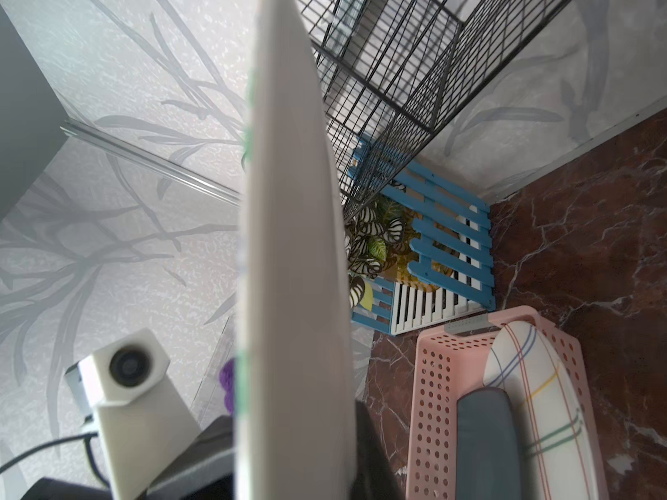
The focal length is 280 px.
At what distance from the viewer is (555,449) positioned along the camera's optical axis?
0.793 ft

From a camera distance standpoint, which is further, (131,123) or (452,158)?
(131,123)

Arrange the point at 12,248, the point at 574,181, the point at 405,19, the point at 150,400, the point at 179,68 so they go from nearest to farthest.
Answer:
1. the point at 150,400
2. the point at 405,19
3. the point at 574,181
4. the point at 179,68
5. the point at 12,248

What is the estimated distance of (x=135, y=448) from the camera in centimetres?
15.1

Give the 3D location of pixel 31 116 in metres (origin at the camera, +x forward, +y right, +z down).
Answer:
(0.629, -0.672, -0.279)

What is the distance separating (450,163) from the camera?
21.23 inches

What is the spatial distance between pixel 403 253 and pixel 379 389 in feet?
1.14

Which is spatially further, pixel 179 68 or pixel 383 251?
pixel 179 68

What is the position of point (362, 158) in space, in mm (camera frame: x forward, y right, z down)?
(454, 47, -137)

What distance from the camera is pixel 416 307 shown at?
62.3 cm

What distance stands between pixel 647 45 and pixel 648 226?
0.19 metres

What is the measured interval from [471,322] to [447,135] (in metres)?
0.30

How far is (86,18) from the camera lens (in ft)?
1.56

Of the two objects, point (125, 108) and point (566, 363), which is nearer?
point (566, 363)

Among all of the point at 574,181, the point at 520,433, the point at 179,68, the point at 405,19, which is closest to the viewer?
the point at 520,433

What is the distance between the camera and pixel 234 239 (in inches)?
31.92

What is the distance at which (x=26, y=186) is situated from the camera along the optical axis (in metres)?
0.67

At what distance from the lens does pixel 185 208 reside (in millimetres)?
788

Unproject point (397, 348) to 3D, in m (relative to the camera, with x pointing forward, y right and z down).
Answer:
(0.670, 0.153, 0.219)

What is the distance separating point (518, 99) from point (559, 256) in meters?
0.22

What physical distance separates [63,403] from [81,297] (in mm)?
211

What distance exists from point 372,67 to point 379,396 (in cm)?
63.2

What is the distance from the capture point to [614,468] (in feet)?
0.89
